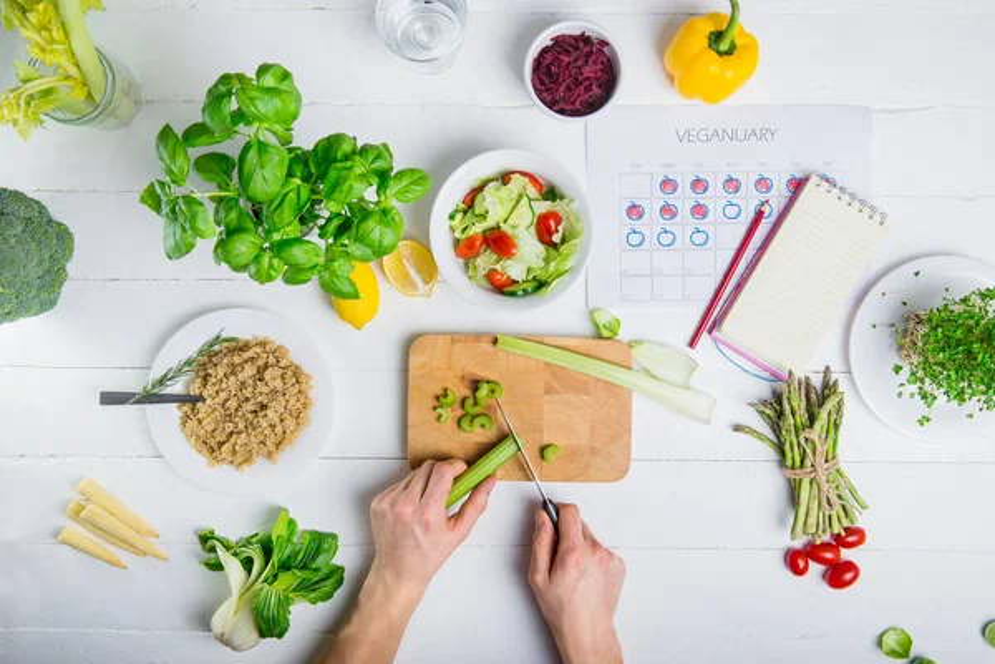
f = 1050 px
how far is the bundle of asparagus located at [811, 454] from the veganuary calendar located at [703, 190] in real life 29.5 centimetres or so.
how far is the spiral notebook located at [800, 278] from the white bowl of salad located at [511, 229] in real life 30.7 centimetres or so.
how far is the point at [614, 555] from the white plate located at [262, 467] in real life 37.8 centimetres or so.
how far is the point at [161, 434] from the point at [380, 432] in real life 22.5 centimetres or so.
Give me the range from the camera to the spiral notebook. Approximately 109.5 centimetres.
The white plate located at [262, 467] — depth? About 108.8 centimetres from the camera.
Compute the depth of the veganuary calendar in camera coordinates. Around 110.0 centimetres.
